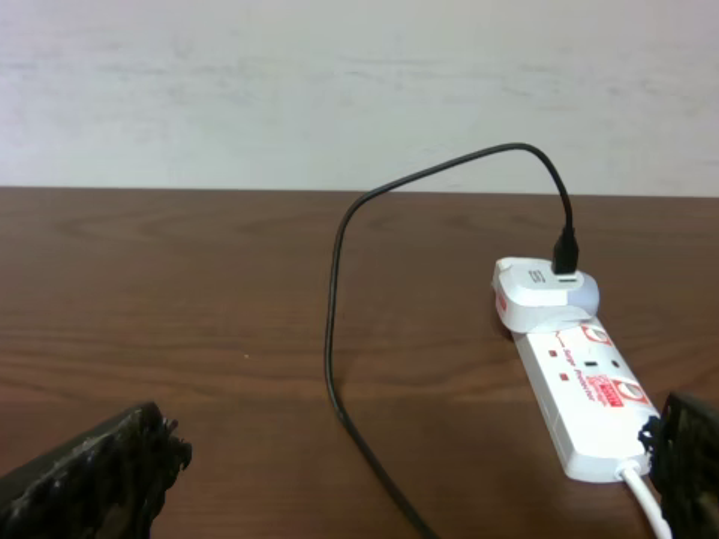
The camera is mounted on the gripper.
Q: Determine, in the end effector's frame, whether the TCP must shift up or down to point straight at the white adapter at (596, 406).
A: It's down in the gripper's frame.
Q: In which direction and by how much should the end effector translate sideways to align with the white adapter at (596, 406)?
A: It's 11.5 cm right.
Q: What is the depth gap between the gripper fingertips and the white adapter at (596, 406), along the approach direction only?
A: The white adapter at (596, 406): 15.5 cm.
